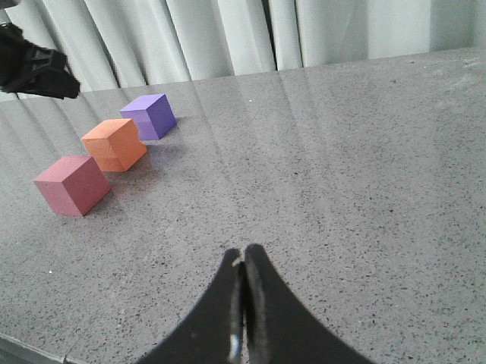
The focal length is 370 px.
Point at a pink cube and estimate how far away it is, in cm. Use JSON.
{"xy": [73, 185], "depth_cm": 48.1}
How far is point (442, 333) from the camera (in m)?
0.254
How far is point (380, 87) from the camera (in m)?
0.584
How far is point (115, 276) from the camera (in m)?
0.387
